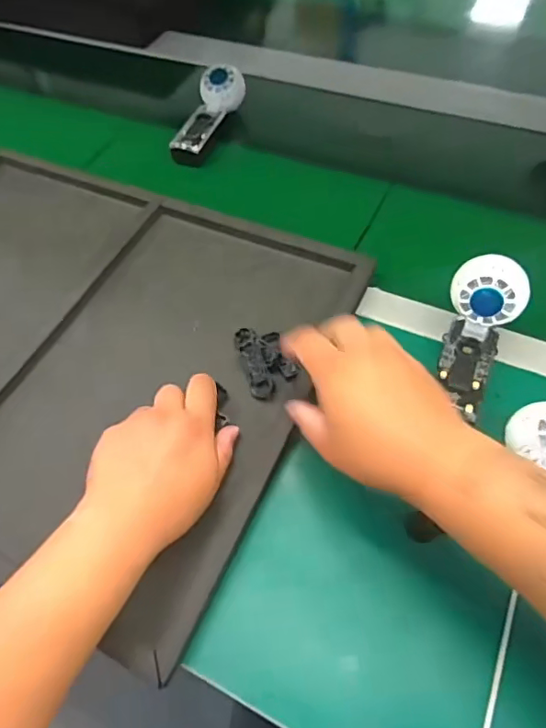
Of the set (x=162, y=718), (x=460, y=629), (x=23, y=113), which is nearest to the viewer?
(x=460, y=629)

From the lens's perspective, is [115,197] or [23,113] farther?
[23,113]

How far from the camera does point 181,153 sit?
0.70 meters

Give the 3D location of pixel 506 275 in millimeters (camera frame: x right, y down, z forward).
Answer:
(202, -77, 463)

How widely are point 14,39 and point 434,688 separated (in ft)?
4.66

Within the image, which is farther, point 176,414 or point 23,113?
point 23,113

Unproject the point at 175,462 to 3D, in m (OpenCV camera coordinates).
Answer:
(-0.074, 0.073, 0.401)

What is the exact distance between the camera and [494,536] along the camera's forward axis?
306 mm

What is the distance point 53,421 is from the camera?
20.29 inches

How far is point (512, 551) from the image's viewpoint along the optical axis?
30.2 centimetres

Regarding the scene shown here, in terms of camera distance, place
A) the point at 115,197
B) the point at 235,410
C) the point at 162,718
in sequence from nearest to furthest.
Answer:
the point at 235,410
the point at 115,197
the point at 162,718

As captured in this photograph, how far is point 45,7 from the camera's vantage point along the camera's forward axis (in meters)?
0.99

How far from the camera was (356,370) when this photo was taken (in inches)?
14.84

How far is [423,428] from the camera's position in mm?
340

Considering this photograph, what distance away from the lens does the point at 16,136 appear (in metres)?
1.17

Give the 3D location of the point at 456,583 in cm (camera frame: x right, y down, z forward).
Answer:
(13.6, 16.3, 41.3)

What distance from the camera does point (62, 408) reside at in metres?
0.52

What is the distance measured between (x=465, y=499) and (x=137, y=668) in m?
0.25

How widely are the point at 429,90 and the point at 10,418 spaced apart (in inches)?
29.77

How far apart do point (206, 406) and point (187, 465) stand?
2.09 inches

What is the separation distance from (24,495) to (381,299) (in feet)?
1.34

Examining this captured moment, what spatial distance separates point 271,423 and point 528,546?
0.24 meters
